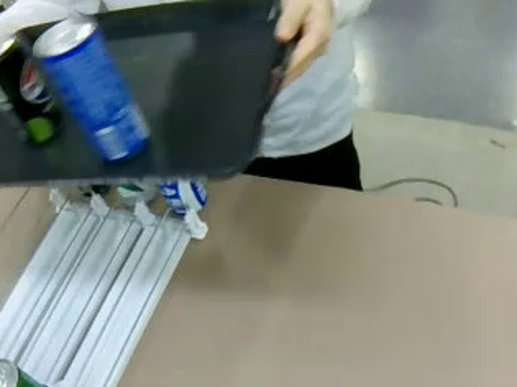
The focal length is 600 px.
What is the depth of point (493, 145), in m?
1.801
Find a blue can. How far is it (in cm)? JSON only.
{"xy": [181, 200], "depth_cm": 73.5}
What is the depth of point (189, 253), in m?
0.730
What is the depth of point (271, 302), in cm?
66.1
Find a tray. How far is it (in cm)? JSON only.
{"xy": [199, 61], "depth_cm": 61.7}
